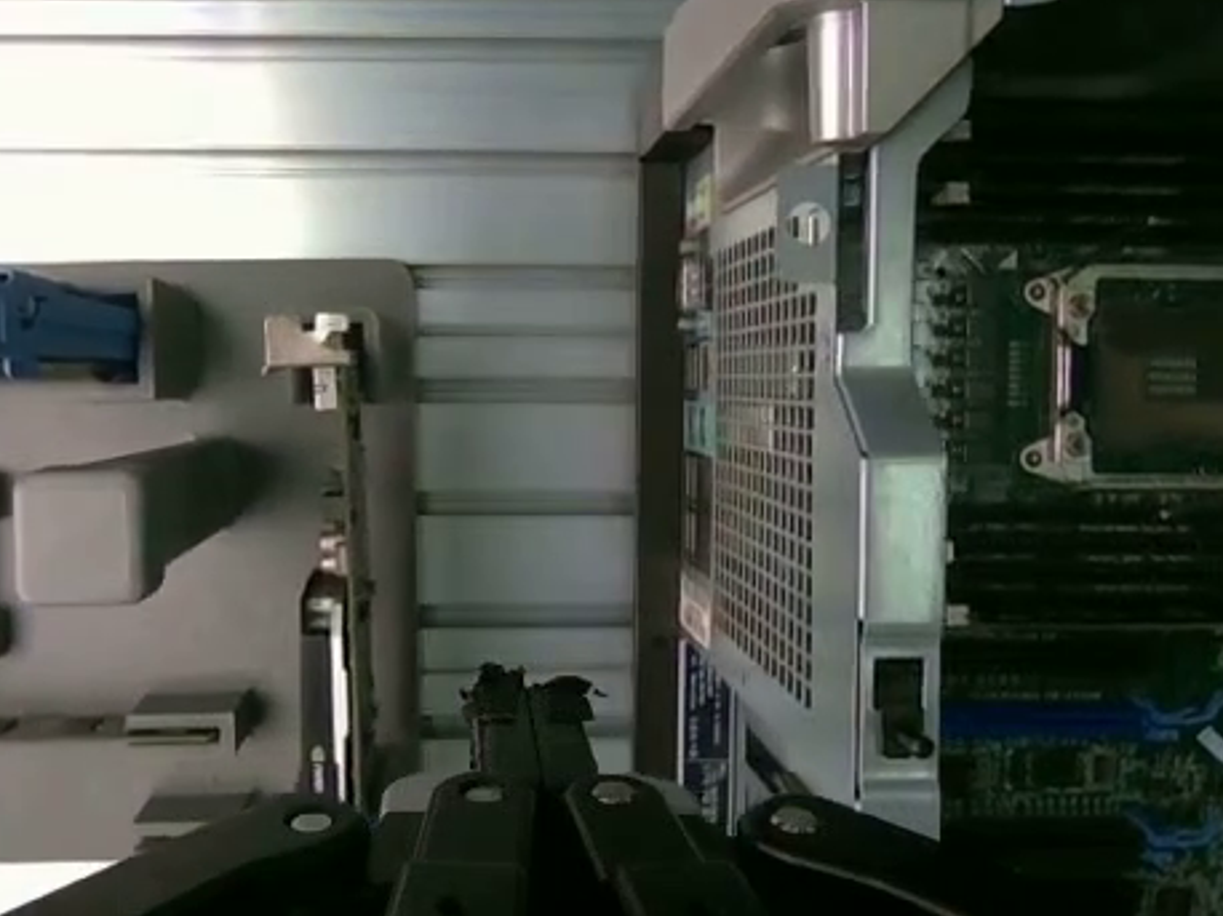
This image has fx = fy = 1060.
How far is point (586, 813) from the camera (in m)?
0.105
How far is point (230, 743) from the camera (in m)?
0.340
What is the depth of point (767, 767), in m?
0.335
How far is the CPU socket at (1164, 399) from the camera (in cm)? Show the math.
Physical size ≈ 7.4 cm
Opposite edges: (1163, 488), (1167, 269)
Size in the image = √((1167 − 1163)² + (488 − 269)²) = 219 px
Distance from the camera = focal length × physical size / size in the image = 1060 × 7.4 / 219 = 35.8 cm
